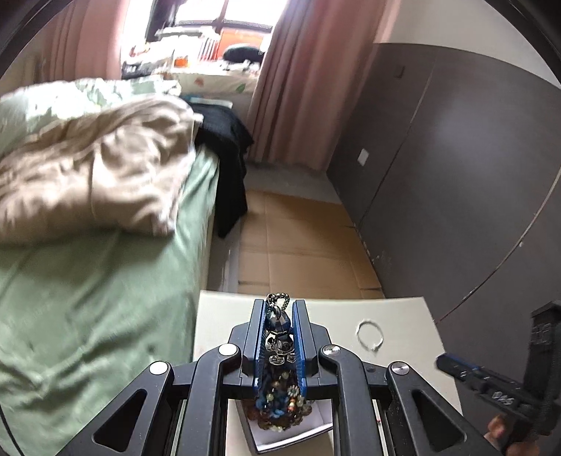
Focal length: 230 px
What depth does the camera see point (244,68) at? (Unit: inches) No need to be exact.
approximately 50 inches

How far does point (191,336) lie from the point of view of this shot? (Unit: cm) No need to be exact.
approximately 27 centimeters

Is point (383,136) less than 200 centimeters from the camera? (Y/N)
Y

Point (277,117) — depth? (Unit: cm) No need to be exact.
approximately 139 centimeters

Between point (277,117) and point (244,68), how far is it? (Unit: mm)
approximately 444 millimeters

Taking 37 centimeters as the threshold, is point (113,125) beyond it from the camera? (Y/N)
Y

